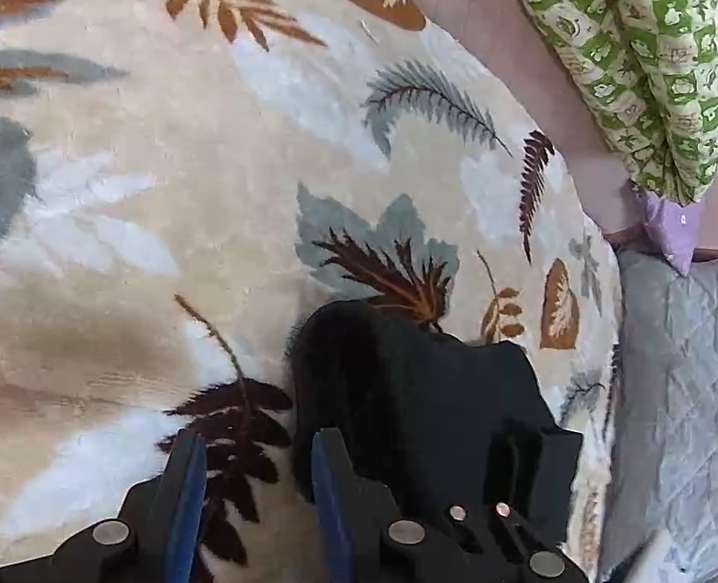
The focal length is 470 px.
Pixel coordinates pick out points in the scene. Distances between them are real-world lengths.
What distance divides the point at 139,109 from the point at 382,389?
0.526 ft

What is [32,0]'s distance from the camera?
0.130m

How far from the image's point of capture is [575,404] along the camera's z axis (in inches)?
20.95

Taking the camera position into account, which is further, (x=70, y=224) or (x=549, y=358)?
(x=549, y=358)

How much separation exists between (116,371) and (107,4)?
0.159 metres

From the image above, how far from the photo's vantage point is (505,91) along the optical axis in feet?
1.631

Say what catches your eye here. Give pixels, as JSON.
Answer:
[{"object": "pants", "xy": [424, 401]}, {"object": "quilt", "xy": [694, 401]}]

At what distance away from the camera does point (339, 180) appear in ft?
0.834

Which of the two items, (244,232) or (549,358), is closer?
(244,232)

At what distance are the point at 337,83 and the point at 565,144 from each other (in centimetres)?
43.6

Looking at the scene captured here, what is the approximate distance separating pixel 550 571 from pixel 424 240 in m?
0.254

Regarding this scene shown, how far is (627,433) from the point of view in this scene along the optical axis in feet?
2.275

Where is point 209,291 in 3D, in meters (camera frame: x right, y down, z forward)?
(-0.057, 0.000, 0.175)

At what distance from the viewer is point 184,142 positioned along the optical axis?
0.584 feet

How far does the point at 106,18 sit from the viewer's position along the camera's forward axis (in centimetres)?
15.6

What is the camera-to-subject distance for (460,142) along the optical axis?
38.5 centimetres

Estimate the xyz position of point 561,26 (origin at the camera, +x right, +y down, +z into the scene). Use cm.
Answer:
(20.6, -24.8, 36.9)

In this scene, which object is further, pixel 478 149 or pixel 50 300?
pixel 478 149
